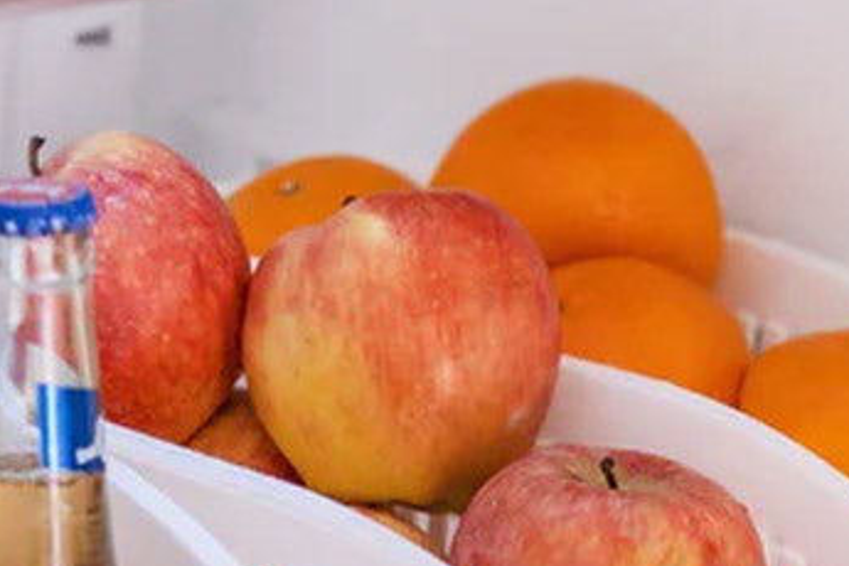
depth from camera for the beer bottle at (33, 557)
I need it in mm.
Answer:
1011 mm, roughly.
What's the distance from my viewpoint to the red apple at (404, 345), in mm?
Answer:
1125 mm from the camera.
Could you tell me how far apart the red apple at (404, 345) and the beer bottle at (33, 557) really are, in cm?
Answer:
They're about 15 cm apart.
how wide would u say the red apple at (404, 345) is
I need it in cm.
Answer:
Around 8 cm, I'd say.
